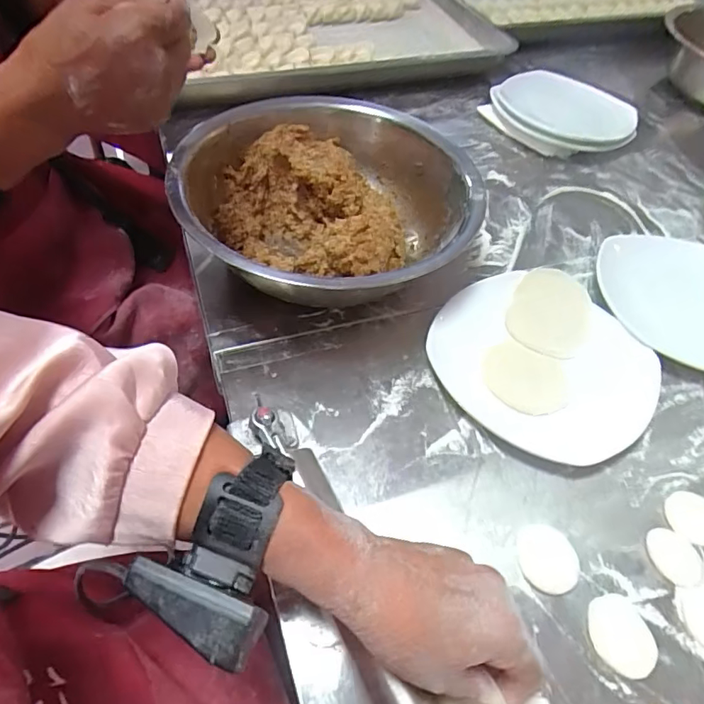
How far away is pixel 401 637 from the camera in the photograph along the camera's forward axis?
238 mm

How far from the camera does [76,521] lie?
241 mm

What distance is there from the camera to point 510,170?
26.10 inches

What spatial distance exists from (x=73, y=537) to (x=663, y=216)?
0.691 m

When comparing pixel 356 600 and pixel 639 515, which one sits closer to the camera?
pixel 356 600

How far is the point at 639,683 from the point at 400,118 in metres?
0.517

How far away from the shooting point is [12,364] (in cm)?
21.8

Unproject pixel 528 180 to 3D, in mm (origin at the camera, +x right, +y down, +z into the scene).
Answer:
(225, -221, 653)

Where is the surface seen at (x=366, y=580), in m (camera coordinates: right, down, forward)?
(0.006, 0.104, 0.236)

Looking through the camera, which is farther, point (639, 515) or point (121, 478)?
point (639, 515)

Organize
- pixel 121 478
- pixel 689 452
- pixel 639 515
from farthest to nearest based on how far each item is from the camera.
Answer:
1. pixel 689 452
2. pixel 639 515
3. pixel 121 478

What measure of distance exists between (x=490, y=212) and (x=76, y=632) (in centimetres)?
55.6

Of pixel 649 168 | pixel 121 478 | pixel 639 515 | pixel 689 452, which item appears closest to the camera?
pixel 121 478

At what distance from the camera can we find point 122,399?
22.5cm

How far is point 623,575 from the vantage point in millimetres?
358

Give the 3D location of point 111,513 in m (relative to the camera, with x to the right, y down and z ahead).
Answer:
(-0.116, 0.077, 0.238)

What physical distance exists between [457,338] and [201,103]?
0.500m

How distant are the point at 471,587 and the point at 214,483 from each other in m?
0.139

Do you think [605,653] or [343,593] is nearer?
[343,593]

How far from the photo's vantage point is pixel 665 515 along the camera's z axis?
1.275ft

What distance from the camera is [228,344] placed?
0.443 meters

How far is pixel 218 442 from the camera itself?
0.823 feet

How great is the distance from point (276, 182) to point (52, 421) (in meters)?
0.360
